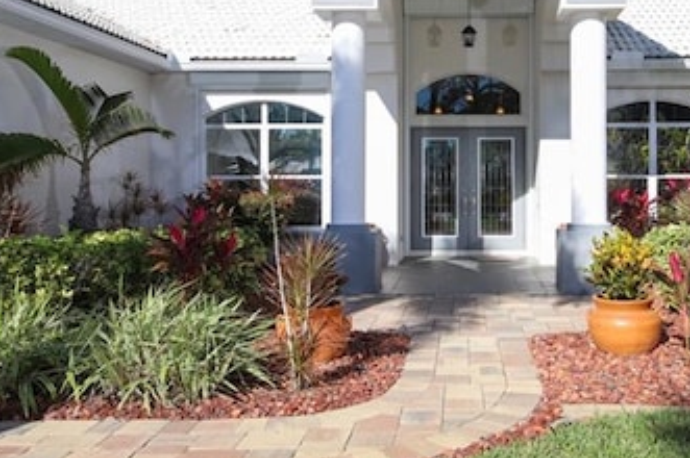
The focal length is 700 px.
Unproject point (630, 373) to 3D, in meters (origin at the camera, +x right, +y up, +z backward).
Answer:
(2.62, -1.33, -6.23)

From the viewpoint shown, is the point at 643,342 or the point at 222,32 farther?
the point at 222,32

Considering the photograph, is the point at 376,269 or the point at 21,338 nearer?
the point at 21,338

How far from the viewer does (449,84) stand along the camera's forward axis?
1418 centimetres

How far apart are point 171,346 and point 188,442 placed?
1.10 meters

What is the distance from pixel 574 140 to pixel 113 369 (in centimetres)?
684

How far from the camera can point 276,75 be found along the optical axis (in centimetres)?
1426

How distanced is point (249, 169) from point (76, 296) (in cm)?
687

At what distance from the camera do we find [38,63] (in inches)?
385

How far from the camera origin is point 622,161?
1351 cm

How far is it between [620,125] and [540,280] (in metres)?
4.21

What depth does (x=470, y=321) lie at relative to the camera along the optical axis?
8.63 m

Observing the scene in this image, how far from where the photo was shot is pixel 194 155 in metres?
14.9

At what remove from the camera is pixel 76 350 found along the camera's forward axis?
6.48 meters

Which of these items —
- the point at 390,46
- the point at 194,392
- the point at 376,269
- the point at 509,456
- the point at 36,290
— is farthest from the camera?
the point at 390,46

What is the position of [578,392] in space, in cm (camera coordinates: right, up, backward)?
(200, -139, -588)

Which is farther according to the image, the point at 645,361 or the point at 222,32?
the point at 222,32

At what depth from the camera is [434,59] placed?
45.9ft

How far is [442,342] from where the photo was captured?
7714mm

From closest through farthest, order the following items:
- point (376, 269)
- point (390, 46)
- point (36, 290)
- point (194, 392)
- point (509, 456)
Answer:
point (509, 456)
point (194, 392)
point (36, 290)
point (376, 269)
point (390, 46)

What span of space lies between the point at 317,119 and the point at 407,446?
10.3 meters

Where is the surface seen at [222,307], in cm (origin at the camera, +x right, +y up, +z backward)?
(-107, -69, -670)

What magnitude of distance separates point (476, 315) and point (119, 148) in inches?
313
